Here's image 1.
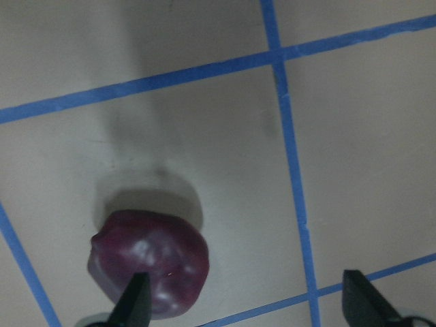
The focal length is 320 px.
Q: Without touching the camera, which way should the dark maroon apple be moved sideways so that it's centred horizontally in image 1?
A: right
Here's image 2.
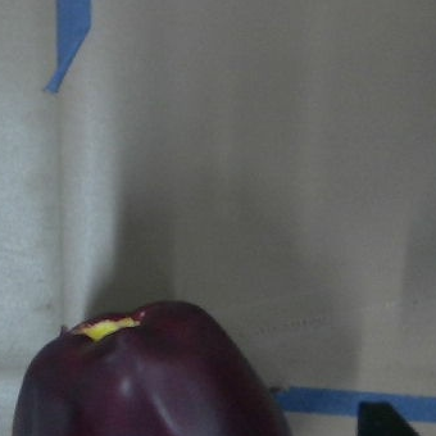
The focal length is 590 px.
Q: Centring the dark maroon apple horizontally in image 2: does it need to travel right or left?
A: right
